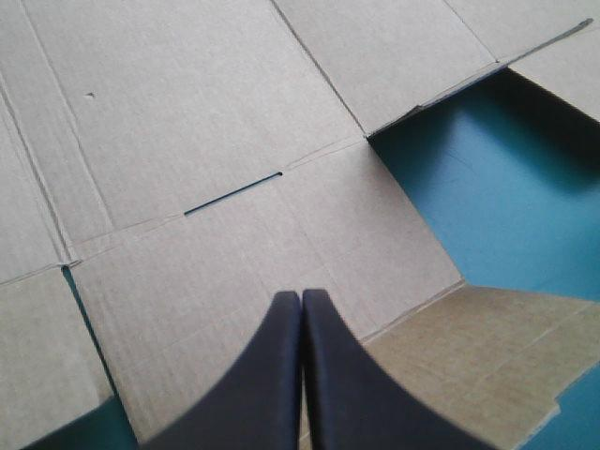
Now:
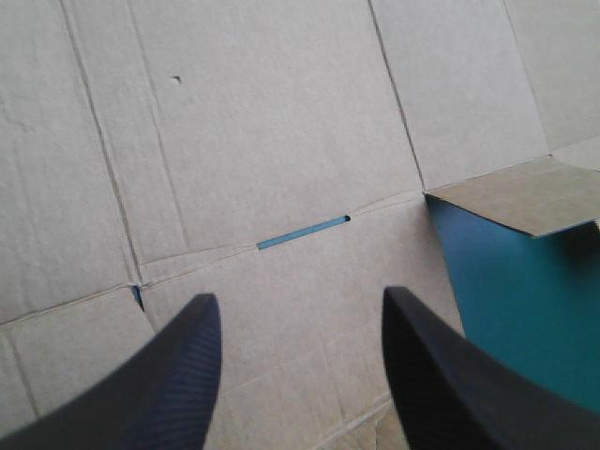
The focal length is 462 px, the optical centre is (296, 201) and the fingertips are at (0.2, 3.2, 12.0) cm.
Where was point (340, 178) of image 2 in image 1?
[265, 141]
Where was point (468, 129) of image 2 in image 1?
[395, 66]
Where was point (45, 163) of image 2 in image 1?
out of view
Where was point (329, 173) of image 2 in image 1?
[252, 139]
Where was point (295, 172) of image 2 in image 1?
[215, 145]
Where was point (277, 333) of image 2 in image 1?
[213, 287]
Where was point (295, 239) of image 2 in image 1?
[224, 201]
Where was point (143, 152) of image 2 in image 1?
[65, 156]
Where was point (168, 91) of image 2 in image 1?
[83, 105]
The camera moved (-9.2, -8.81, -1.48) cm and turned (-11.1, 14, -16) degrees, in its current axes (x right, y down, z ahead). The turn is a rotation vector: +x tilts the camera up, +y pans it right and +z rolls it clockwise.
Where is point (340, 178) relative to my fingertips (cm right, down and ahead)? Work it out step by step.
In image 1: (265, 141)
Lens distortion: small
With the camera's turn undone = (265, 141) rotated by (11.1, -14, 16) degrees = (177, 19)
Disparity in x = 177 − 340 = -163 px
Pixels from centre = 177 − 296 = -119 px
Depth = (focal length × move right − pixels from centre × move ahead) ÷ disparity = (462 × (-9.2) − (-119) × (-1.48)) ÷ (-163) = (-4250.4 − 176.12) ÷ (-163) = -4426.52 ÷ (-163) = 27.2 cm
Right of the camera = (x − centre x) × depth ÷ focal length = (340 − 296) × 27.2 ÷ 462 = 2.6 cm
Down from the camera = (y − centre y) × depth ÷ focal length = (178 − 201) × 27.2 ÷ 462 = -1.4 cm
Offset = (right, down, depth) − fingertips = (2.6, -1.4, 27.2) − (0.2, 3.2, 12.0) = (2.4, -4.6, 15.2) cm
If I closed now, would that point be between the fingertips? no
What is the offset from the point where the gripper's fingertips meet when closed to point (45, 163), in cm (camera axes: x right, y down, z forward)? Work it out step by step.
In image 1: out of view, so can't triangulate
Depth ≈ 20.1 cm
Right of the camera = (x − centre x) × depth ÷ focal length = (45 − 296) × 20.1 ÷ 462 = -10.9 cm
Down from the camera = (y − centre y) × depth ÷ focal length = (163 − 201) × 20.1 ÷ 462 = -1.7 cm
Offset = (right, down, depth) − fingertips = (-10.9, -1.7, 20.1) − (0.2, 3.2, 12.0) = (-11.1, -4.9, 8.1) cm
If I closed now, would that point be between the fingertips? no
